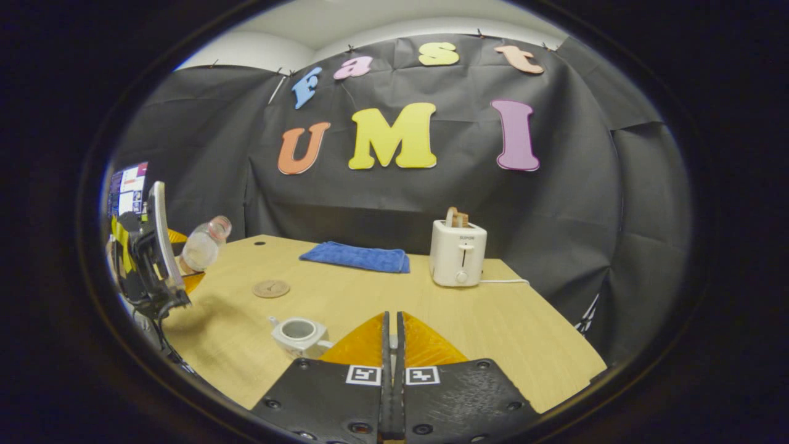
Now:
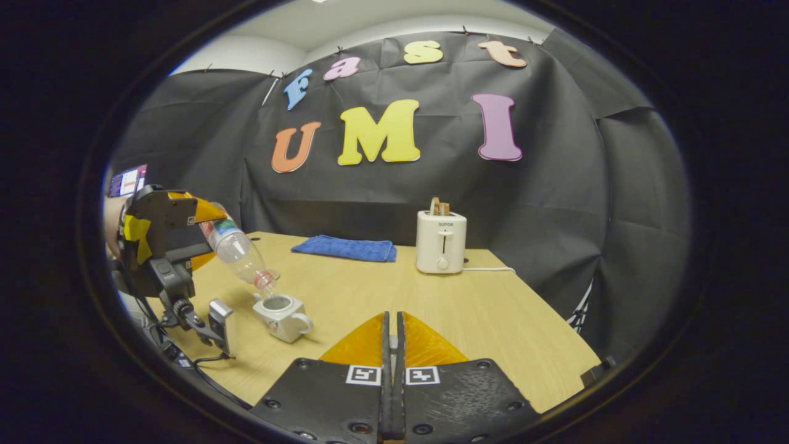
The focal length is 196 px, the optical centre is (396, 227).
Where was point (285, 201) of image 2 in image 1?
[291, 205]
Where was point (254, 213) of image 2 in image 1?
[258, 215]
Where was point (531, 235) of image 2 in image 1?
[543, 246]
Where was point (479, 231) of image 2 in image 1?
[493, 241]
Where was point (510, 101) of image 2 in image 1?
[529, 109]
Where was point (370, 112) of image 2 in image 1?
[384, 114]
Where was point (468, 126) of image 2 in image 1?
[486, 133]
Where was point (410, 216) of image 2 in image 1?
[424, 224]
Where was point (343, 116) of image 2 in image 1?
[354, 117]
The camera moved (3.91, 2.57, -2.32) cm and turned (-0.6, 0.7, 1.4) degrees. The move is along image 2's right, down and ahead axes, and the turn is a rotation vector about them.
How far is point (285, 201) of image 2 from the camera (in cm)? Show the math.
Same point in image 1: (291, 205)
Lens distortion: too large to triangulate
Depth by eye ≈ 86.8 cm
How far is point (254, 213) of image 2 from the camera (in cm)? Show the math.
Same point in image 1: (258, 215)
Lens distortion: too large to triangulate
Depth by eye ≈ 96.4 cm
